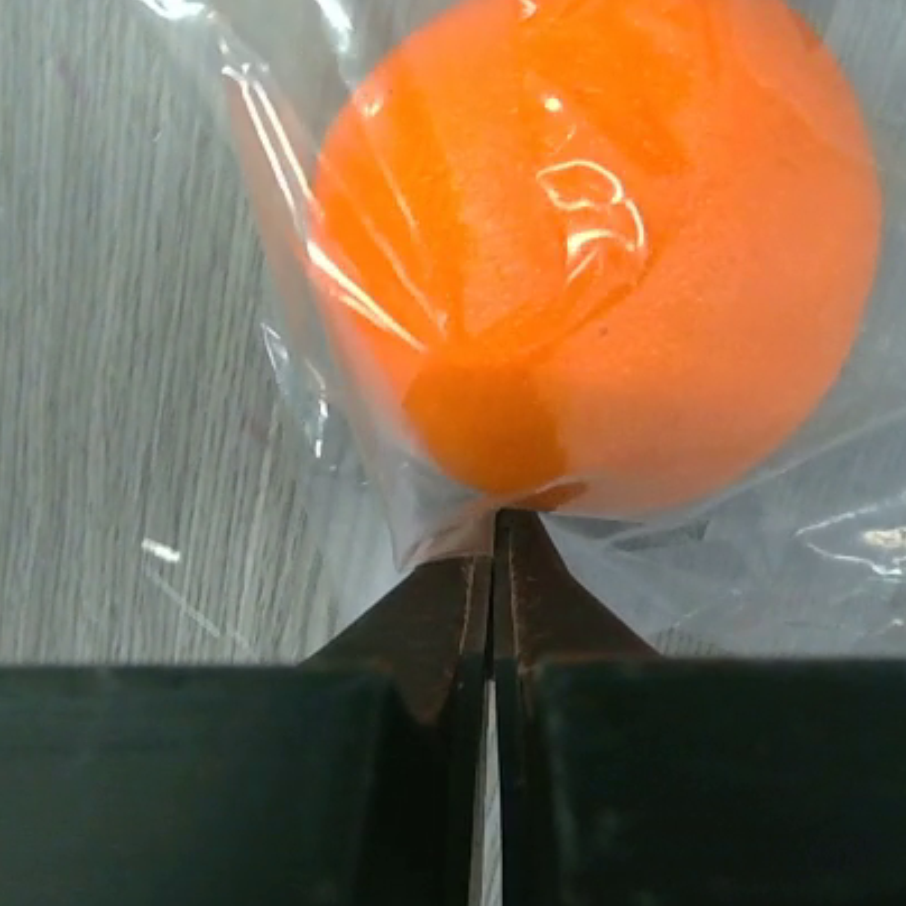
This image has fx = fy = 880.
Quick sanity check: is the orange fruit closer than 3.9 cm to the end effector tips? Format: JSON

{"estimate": false}

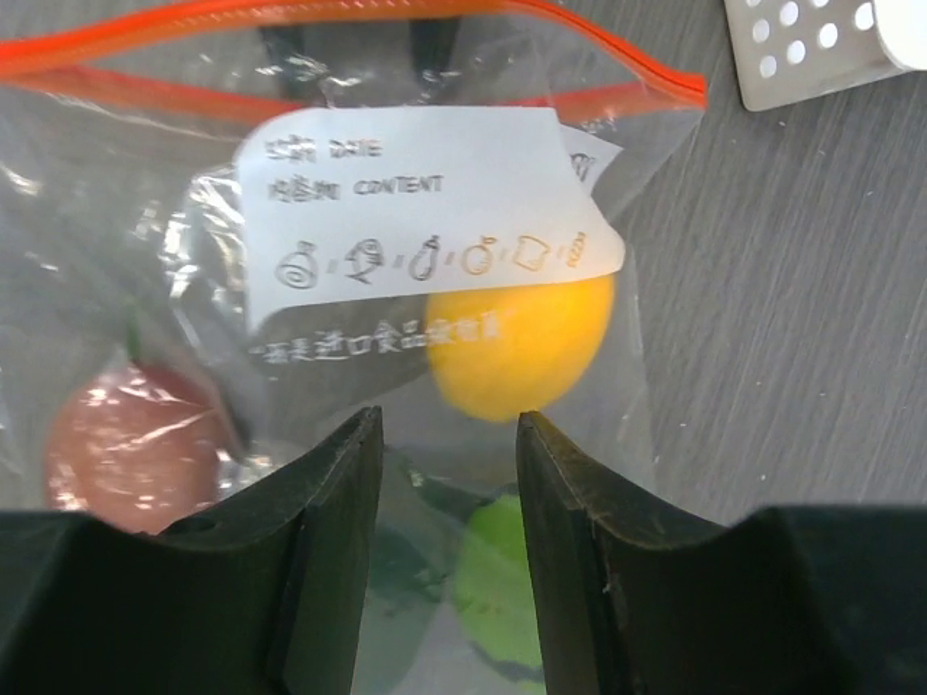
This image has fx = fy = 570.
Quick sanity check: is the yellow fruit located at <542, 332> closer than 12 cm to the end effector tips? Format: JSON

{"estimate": true}

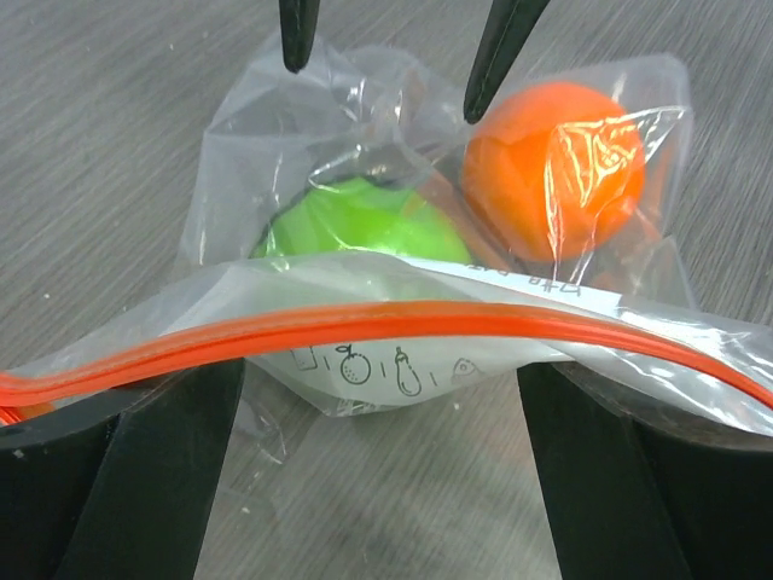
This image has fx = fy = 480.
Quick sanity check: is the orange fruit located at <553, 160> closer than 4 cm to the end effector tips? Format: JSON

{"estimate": false}

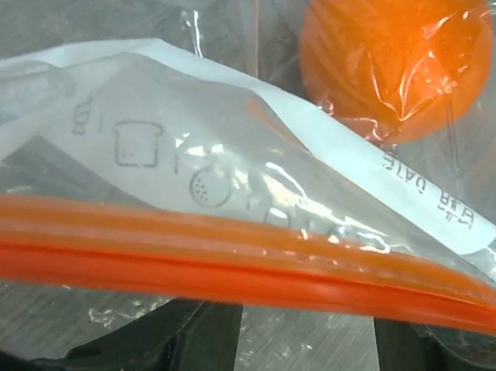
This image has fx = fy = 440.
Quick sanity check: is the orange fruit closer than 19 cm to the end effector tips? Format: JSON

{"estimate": true}

